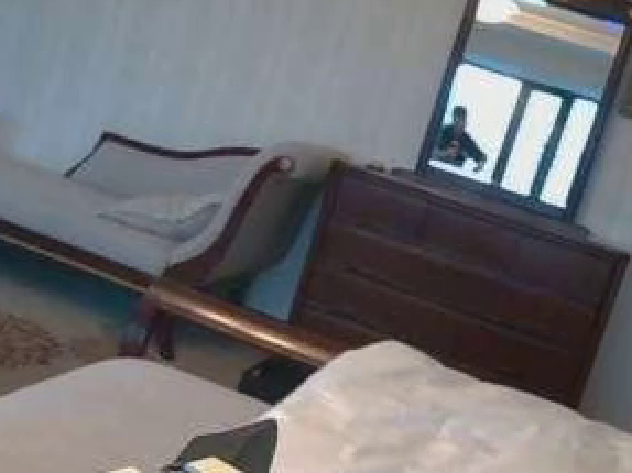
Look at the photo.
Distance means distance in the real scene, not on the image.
The direct distance between the point at <42, 238> and the point at <487, 95> works out to 2.41 m.
The image puts the point at <307, 218> at a depth of 4.80 m.
The point at <197, 47> sits 5.11 m from the camera.
As the crow flies, the point at <197, 47> to the point at <287, 223> is 1.24 m.
Along the camera's viewing axis, the point at <181, 260> is 4.30 m out.
The camera sees the point at <487, 95> at a depth of 4.71 m.
The camera is separated from the point at <287, 223> by 4.64 m.
